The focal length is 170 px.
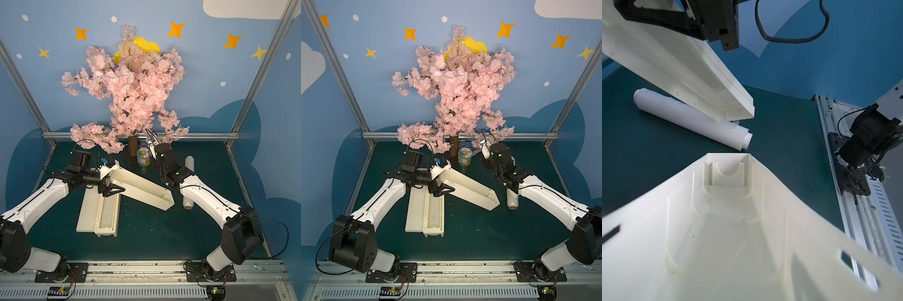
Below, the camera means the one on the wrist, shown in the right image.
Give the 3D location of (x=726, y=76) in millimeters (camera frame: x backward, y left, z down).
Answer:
(-229, 37, -92)

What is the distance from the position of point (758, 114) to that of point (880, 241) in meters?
0.39

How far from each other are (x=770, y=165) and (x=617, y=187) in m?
0.34

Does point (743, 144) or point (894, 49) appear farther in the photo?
point (894, 49)

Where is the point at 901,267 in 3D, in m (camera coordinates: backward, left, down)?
(-0.362, -0.267, 0.202)

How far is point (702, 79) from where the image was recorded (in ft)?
0.80

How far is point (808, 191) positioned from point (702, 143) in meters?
0.27

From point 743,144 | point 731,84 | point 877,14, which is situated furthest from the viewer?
point 877,14

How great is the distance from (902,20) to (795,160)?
45.6 cm

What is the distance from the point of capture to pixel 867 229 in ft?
1.29

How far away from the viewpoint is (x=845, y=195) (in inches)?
17.05

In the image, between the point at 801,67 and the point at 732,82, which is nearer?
the point at 732,82

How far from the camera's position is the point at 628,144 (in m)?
0.34

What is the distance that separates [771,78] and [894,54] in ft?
1.16

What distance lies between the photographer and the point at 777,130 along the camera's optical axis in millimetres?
516

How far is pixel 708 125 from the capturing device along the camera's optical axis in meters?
0.39

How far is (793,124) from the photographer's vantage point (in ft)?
1.83

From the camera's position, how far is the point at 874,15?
55.3 centimetres

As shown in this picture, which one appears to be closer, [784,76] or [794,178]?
[794,178]

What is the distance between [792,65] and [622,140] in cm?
57.1

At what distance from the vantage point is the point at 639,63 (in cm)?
18.7

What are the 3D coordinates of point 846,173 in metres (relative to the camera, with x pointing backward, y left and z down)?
(-0.465, -0.220, 0.056)

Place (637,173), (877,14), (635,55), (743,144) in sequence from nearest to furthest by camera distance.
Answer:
(635,55)
(637,173)
(743,144)
(877,14)
